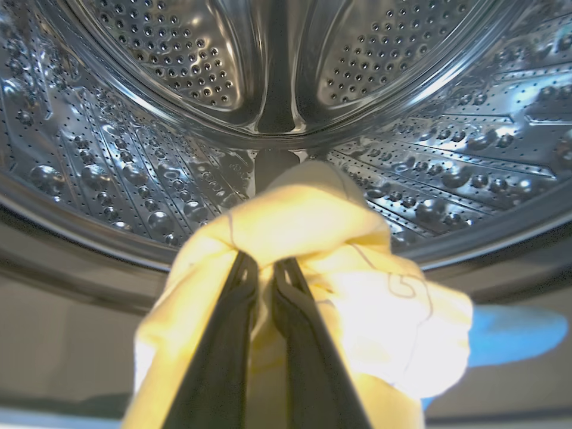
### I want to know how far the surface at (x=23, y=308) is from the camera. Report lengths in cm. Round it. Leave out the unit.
11

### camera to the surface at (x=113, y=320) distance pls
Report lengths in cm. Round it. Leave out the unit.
14

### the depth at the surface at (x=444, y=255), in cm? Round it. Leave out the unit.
19

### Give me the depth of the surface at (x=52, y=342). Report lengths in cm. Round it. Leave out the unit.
11

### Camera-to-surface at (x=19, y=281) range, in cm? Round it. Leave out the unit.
11

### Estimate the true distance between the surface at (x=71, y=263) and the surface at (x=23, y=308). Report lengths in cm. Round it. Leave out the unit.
3

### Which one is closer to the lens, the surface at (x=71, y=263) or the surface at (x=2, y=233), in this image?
surface at (x=2, y=233)

